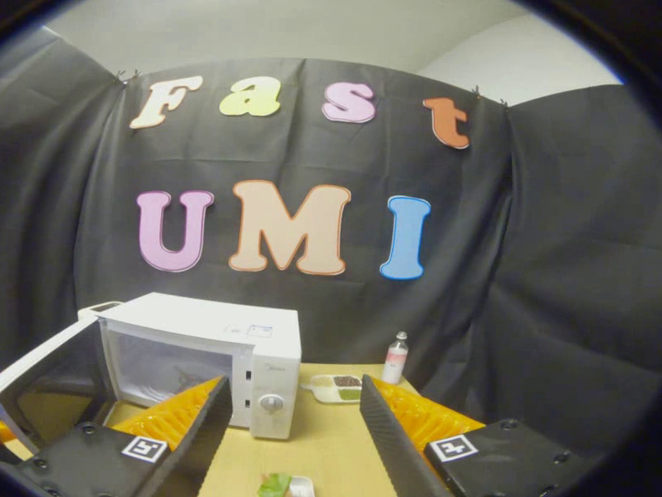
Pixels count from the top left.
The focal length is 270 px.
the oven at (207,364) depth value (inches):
21.4
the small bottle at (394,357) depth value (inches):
29.2
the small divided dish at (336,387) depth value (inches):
26.9
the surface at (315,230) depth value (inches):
32.7
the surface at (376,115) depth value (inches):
32.9
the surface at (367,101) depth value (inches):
32.8
